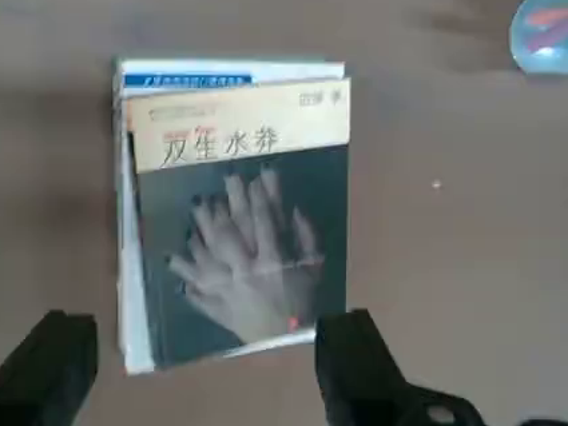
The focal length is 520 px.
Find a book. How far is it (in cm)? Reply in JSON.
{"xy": [243, 166], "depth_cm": 37.3}
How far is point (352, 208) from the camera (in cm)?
48.9
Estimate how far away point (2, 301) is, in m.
0.391
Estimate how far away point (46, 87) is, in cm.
36.8
